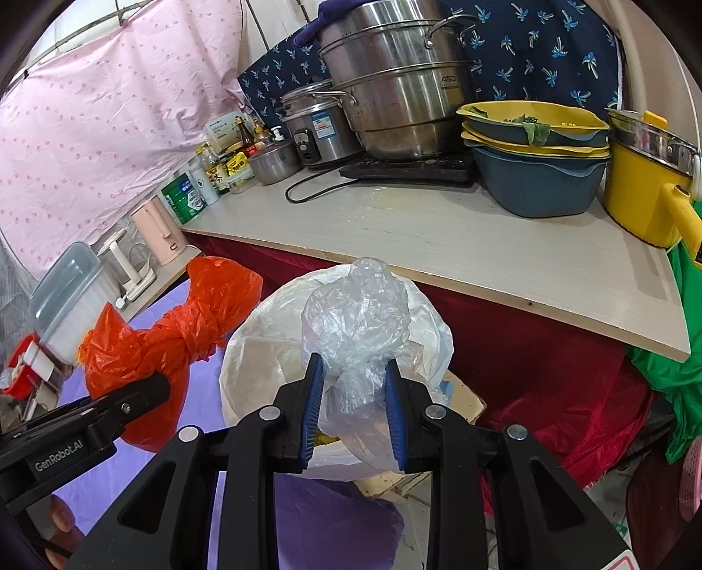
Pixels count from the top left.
Operator: How much is the distance from the surface at (432, 360) to the white-lined bin at (263, 351)? No need to be exact. Reply in plain English.
Robot: That's roughly 23 centimetres.
Operator: Which of the surface at (221, 209) or the rice cooker is the shorter distance from the camera? Reply in plain English.
Robot: The rice cooker, it seems.
Operator: At which pixel can you see any counter, and how far away, in centimeters?
Robot: (439, 237), 33 centimetres
Operator: From where this photo was taken, how far away is the red cloth at (549, 386)? No need to be exact. Reply in plain English.
Robot: About 38 centimetres from the camera.
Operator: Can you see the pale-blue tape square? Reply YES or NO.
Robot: NO.
